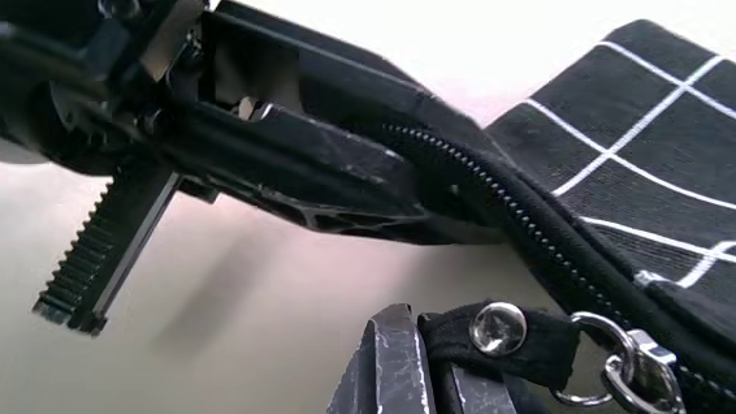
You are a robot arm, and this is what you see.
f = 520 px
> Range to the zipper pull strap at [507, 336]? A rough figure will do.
7 cm
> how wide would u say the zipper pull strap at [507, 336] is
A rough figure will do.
1 cm
